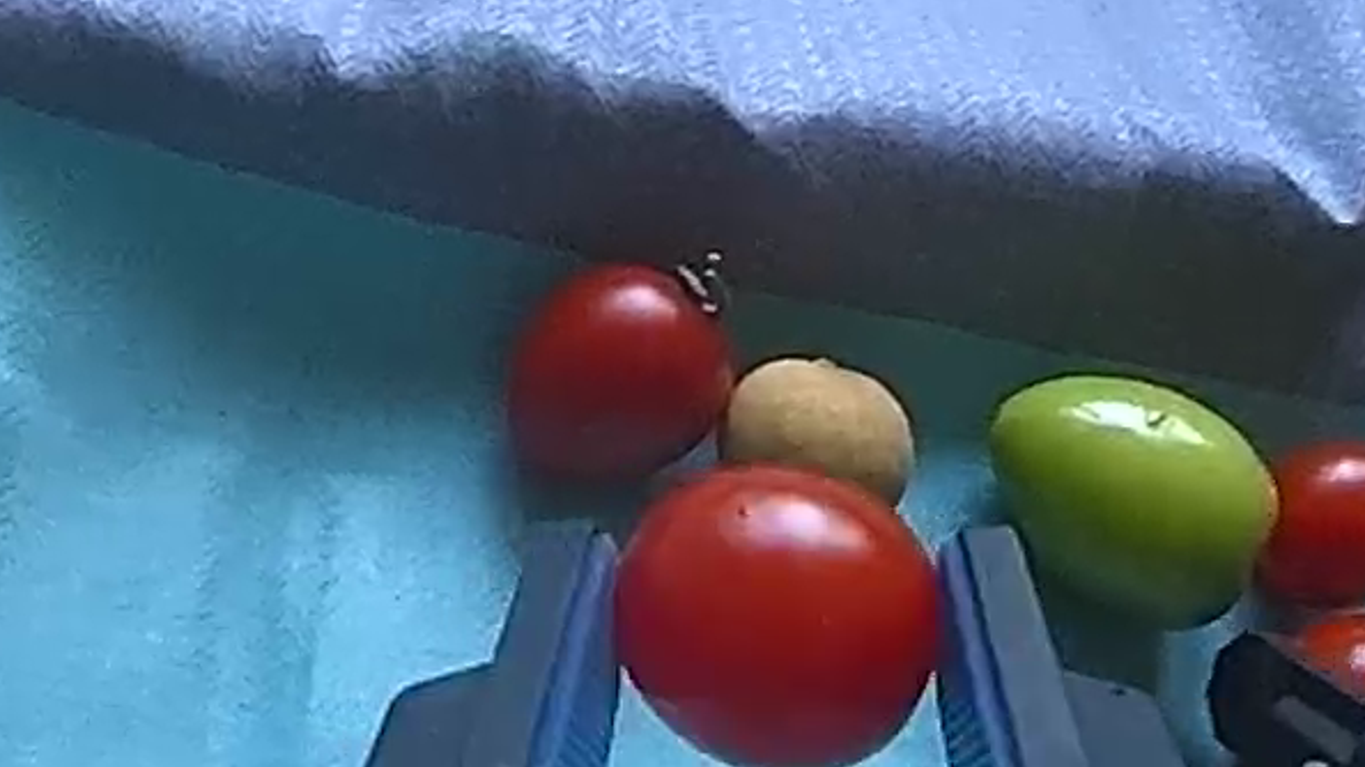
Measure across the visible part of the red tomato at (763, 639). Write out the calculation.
Real size ~ 2.6 cm
Opposite edges: (708, 752), (842, 483)
Apparent size = sqrt((842 - 708)**2 + (752 - 483)**2) = 301 px
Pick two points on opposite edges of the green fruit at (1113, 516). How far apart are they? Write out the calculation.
Real size ~ 3.1 cm
Opposite edges: (1083, 590), (1167, 389)
Apparent size = sqrt((1167 - 1083)**2 + (590 - 389)**2) = 218 px
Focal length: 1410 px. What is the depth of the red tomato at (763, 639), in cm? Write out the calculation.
Distance from the camera = focal length * real size / apparent size = 1410 * 2.6 / 301 = 12.2 cm
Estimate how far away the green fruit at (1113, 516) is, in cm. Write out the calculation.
Distance from the camera = focal length * real size / apparent size = 1410 * 3.1 / 218 = 20.1 cm
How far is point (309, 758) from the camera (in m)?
0.159
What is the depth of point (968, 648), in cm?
10.4
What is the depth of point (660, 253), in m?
0.194
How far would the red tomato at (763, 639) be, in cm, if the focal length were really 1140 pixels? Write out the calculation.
Distance from the camera = focal length * real size / apparent size = 1140 * 2.6 / 301 = 9.8 cm
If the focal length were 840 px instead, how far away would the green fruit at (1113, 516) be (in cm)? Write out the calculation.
Distance from the camera = focal length * real size / apparent size = 840 * 3.1 / 218 = 11.9 cm
